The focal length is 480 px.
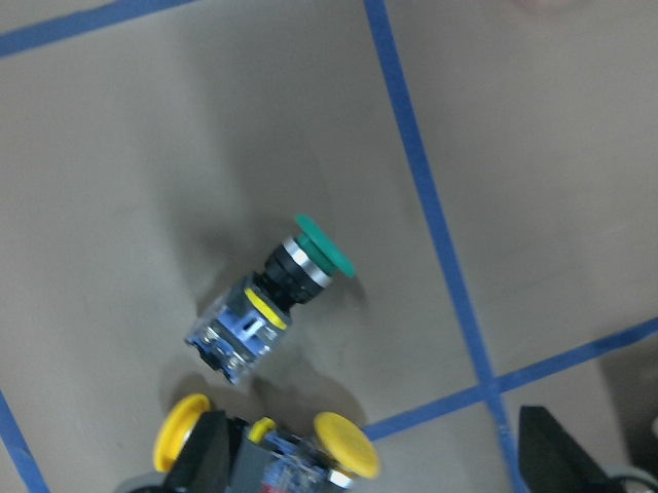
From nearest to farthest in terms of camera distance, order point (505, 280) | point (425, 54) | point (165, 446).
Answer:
point (165, 446) → point (425, 54) → point (505, 280)

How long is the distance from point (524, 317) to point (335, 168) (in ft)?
0.437

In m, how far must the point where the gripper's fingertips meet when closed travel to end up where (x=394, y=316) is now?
0.100

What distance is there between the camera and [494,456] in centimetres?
27.2

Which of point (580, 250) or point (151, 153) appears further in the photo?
point (580, 250)

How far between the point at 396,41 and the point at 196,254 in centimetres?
14.6

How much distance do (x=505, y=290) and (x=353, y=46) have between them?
0.495 feet

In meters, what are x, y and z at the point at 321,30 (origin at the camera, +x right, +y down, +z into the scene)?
(-0.005, -0.106, 0.232)

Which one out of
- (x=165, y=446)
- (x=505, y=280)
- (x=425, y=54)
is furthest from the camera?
(x=505, y=280)

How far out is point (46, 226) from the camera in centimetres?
23.0

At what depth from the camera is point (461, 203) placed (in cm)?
25.2

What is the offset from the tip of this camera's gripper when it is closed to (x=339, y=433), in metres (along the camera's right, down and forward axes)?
(-0.009, 0.033, 0.073)

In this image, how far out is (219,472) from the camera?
5.38 inches

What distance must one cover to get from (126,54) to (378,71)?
121 mm

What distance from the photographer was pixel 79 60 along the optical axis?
0.222 metres

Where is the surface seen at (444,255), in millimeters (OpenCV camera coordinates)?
(60, 4, 254)

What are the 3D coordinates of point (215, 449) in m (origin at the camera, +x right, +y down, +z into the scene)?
(-0.032, 0.055, 0.131)

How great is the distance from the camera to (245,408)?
0.831 ft

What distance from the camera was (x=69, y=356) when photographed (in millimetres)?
239

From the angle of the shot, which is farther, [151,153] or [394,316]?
[394,316]

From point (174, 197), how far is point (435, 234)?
135 mm

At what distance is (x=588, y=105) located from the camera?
253mm

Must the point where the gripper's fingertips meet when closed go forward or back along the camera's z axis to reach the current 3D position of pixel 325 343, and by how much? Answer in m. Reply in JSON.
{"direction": "forward", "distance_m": 0.094}

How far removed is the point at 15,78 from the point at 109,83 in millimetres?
42

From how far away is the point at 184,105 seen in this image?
23.0 centimetres

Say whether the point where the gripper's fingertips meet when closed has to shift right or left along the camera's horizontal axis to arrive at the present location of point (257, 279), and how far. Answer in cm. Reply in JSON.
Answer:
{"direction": "left", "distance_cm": 4.7}
